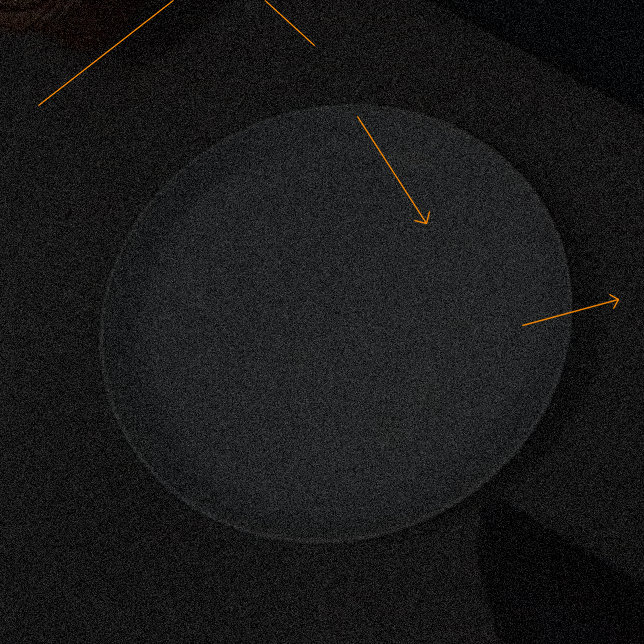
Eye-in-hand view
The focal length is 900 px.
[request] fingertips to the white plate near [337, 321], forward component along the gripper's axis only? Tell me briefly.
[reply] 237 millimeters ahead.
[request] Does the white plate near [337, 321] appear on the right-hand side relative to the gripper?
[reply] Yes.
